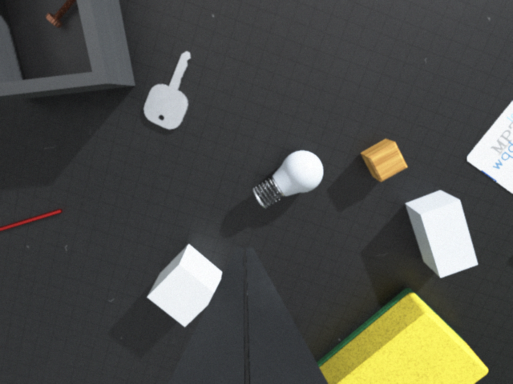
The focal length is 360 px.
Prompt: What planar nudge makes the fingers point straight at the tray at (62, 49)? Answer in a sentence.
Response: It needs 11.8 cm left and 7.9 cm up.

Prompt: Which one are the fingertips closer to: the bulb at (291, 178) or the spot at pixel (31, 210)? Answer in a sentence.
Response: The bulb at (291, 178) is the closer one.

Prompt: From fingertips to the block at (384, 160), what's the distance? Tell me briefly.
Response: Around 14.7 cm to the block at (384, 160).

